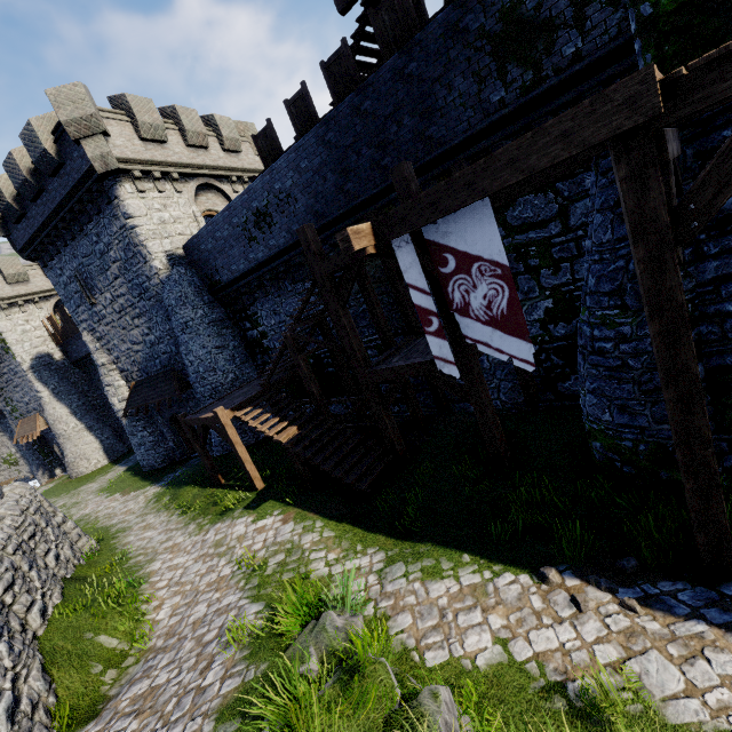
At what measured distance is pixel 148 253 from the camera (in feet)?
55.1

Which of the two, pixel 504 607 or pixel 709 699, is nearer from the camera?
pixel 709 699

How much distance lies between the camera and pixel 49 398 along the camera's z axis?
28266mm

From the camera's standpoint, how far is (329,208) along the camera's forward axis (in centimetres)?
1206

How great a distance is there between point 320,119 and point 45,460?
126 feet

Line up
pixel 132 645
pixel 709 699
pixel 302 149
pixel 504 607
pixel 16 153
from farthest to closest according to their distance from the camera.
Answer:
pixel 16 153 > pixel 302 149 > pixel 132 645 > pixel 504 607 > pixel 709 699

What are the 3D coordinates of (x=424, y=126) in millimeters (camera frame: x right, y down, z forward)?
(1510, -6143, 9383)

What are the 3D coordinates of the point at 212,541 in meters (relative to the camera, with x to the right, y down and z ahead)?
(-4.52, 5.16, 10.77)

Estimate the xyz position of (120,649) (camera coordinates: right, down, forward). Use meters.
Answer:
(-5.23, 6.04, 7.81)

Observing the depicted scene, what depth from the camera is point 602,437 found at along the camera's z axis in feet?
22.3

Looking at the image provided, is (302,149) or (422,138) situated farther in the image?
(302,149)

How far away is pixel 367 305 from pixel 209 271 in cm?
1002

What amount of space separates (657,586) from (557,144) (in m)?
5.85

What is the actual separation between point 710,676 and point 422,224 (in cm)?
623

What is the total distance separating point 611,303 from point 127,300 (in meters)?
20.8

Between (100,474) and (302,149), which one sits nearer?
(302,149)

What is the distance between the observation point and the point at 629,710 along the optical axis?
153 inches

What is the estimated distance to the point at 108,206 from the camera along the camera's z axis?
16.7m

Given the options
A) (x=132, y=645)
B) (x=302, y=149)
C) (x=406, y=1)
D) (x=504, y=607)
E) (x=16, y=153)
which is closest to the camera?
(x=504, y=607)

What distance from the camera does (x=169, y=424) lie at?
21.5m

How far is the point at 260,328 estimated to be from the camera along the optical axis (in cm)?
1784

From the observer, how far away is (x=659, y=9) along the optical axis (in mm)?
5074

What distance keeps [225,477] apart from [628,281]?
1470 cm
